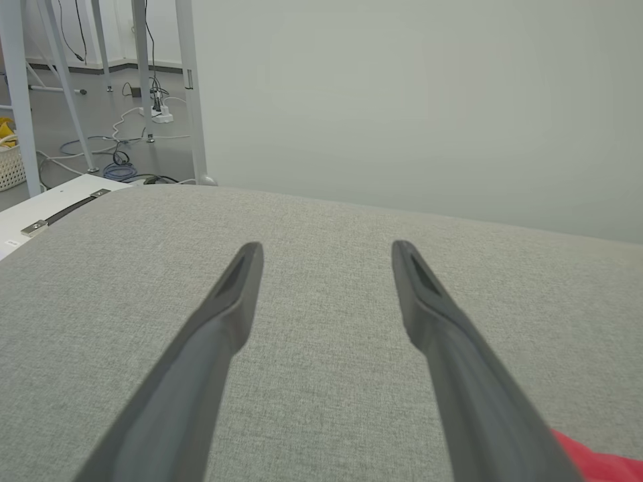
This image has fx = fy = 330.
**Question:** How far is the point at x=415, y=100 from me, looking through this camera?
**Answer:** Its depth is about 21.6 inches.

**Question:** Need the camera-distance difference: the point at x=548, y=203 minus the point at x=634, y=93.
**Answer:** by 5.1 inches

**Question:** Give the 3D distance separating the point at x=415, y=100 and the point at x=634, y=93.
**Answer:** It's about 13.3 inches.

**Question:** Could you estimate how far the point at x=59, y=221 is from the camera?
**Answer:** Approximately 14.3 inches.

